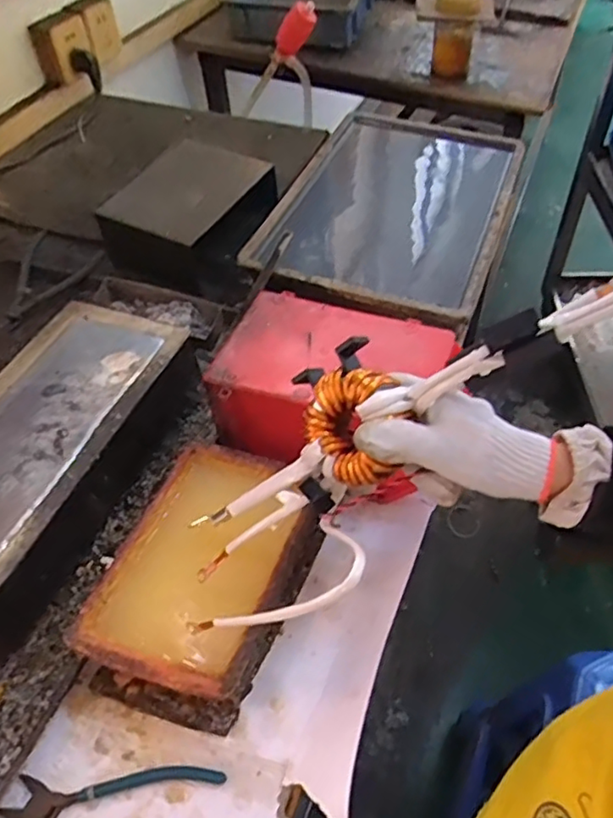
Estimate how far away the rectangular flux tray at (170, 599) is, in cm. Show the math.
Edge pixels: (264, 457), (140, 710)
Actual span ≈ 23.9 cm
Apparent span = √((264 - 140)² + (710 - 457)²) = 282 px
Focal length ≈ 600 px
Depth = focal length × actual span / apparent span = 600 × 23.9 / 282 = 50.9 cm
